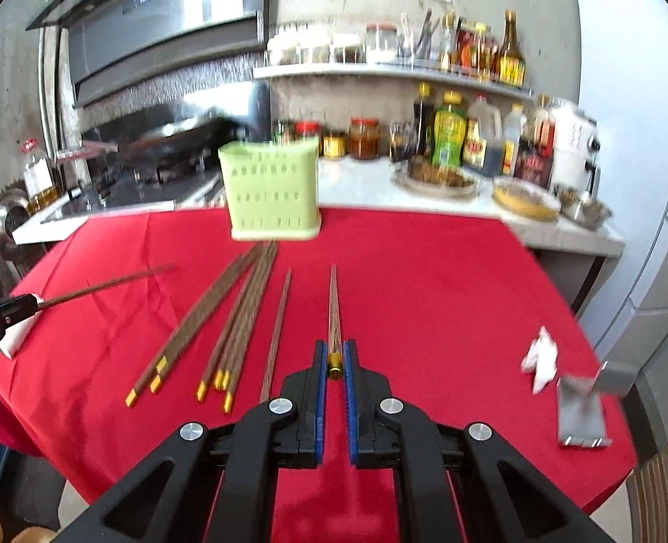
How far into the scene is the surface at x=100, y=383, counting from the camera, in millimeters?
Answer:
Looks like 209 mm.
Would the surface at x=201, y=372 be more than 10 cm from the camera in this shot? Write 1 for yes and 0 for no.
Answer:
1
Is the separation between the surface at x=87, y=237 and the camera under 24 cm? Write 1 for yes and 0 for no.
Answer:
0
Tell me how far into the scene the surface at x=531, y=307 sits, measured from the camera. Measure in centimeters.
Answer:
It's roughly 30.1 cm from the lens.
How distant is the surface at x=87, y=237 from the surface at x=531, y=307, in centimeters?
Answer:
Roughly 83.0 cm in a straight line.
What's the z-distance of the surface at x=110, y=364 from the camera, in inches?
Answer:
I'd say 9.1 in.
